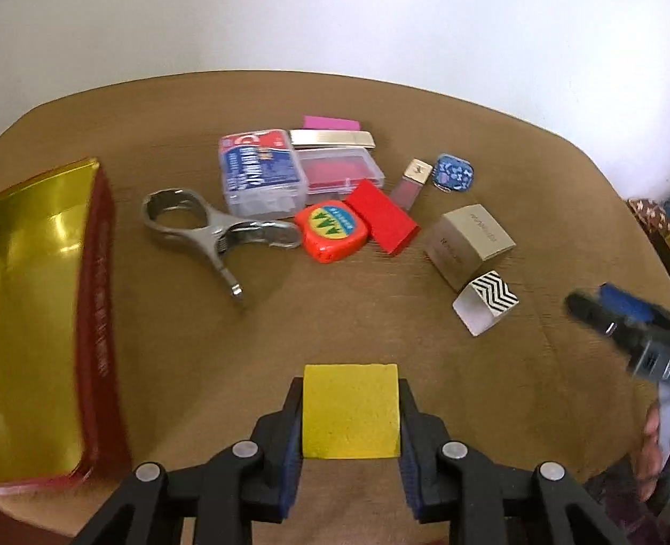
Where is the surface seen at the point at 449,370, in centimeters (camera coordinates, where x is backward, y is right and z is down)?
(-20.1, 7.5, 6.4)

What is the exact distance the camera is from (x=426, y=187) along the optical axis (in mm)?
313

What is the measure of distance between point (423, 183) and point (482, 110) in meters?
0.352

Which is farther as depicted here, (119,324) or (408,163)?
(408,163)

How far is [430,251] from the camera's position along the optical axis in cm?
25.0

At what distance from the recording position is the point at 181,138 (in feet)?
1.017

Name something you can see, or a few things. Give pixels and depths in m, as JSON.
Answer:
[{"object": "blue pouch", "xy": [453, 173], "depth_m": 0.305}, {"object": "zigzag-patterned cube", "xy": [485, 301], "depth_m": 0.200}, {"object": "beige box", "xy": [469, 246], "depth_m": 0.213}, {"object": "metal punch", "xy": [205, 233], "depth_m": 0.214}, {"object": "yellow cube", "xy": [352, 411], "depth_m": 0.092}, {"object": "small bottle", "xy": [414, 178], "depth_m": 0.290}]

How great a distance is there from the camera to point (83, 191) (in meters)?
0.220

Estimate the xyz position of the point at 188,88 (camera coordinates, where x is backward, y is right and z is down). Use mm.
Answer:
(-389, -213, -267)

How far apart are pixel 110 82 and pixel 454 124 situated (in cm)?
58.8

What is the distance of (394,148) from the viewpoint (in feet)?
1.145

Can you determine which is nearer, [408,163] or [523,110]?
[408,163]

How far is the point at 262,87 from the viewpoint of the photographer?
1.331ft

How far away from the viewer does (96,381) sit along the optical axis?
0.435 ft

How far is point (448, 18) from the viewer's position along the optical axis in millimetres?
394

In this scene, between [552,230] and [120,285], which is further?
[552,230]

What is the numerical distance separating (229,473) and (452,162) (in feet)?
1.050

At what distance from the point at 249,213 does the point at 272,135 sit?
8.3 centimetres
